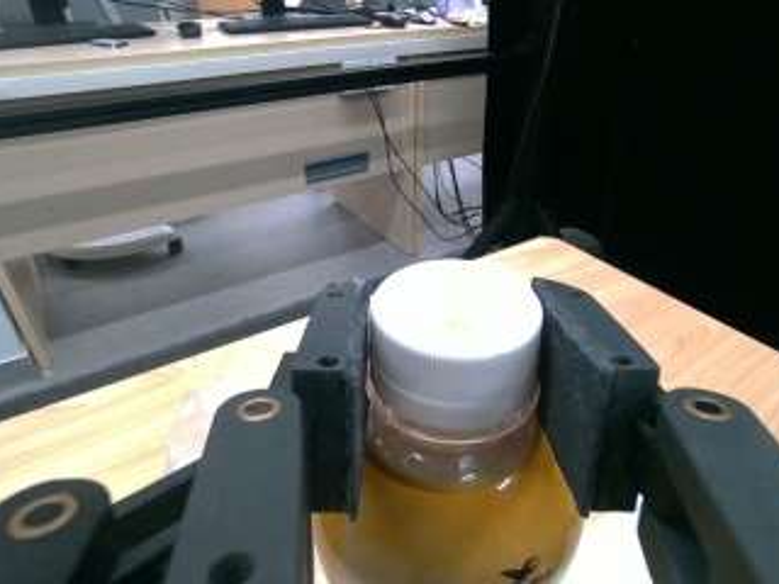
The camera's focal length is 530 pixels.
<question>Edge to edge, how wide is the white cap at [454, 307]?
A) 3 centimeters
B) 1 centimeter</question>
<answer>A) 3 centimeters</answer>
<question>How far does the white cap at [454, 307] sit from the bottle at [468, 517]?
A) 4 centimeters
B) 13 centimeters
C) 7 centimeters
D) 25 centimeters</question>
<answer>A) 4 centimeters</answer>
